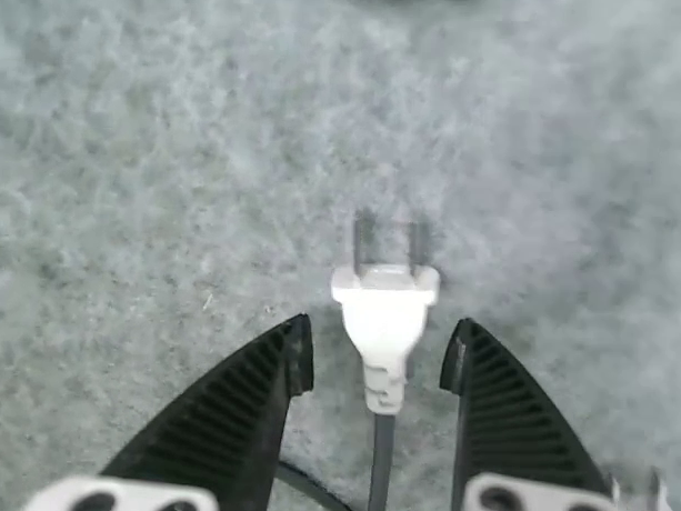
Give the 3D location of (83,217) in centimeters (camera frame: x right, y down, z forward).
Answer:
(-6.1, -0.9, 12.2)

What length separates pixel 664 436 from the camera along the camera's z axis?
0.477 ft

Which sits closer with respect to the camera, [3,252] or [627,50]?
[627,50]

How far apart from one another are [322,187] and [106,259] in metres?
0.057

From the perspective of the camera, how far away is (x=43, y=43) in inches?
4.15

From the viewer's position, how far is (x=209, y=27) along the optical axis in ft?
0.339

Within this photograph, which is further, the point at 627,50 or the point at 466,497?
the point at 627,50

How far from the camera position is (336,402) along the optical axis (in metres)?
0.144

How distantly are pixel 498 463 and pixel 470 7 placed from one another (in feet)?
0.282

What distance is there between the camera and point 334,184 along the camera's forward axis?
0.116 m

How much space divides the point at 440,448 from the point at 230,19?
0.127 metres

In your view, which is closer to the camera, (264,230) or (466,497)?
(466,497)

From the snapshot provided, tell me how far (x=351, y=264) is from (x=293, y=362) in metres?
0.028

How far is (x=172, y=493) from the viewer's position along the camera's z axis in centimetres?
7.1

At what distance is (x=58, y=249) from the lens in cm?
12.5

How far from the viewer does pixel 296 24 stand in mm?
103

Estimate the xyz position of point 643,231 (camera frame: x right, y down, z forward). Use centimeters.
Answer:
(7.3, -0.6, 11.9)
